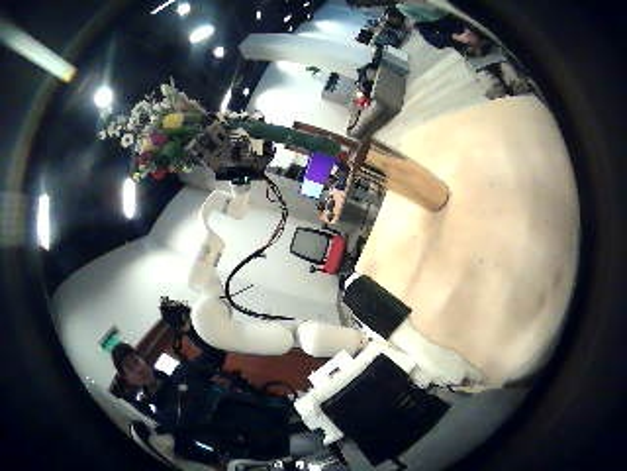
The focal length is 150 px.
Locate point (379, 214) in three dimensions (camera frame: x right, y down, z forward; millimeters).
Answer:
(347, -85, 689)

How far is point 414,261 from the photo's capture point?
1.308 ft

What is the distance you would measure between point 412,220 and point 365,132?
3359 millimetres

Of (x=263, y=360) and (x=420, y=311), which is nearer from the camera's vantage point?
(x=420, y=311)

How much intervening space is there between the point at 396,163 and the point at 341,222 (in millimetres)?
2244

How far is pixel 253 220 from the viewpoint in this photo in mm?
2607

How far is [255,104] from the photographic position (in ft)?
9.789

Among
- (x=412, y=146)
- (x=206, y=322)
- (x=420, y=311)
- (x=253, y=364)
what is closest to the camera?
(x=206, y=322)

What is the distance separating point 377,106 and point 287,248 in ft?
9.541

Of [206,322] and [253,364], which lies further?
[253,364]

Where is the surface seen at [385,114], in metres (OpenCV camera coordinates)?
(1.354, -2.087, 2.002)

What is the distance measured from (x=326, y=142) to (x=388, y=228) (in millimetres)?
463

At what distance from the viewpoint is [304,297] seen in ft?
6.912

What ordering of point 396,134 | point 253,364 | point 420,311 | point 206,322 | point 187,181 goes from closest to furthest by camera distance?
1. point 206,322
2. point 420,311
3. point 253,364
4. point 396,134
5. point 187,181

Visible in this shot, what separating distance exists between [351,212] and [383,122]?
1923 millimetres

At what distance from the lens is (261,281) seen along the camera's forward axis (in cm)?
206.0

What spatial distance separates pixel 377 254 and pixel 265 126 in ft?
2.029

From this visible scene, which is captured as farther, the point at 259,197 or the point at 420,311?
the point at 259,197

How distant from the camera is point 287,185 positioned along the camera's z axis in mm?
2432

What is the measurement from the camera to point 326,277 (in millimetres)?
2408

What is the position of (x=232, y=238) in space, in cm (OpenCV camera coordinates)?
(-127.0, 10.4, 228.8)

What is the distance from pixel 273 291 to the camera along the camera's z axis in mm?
2024

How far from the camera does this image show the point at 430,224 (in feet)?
1.220
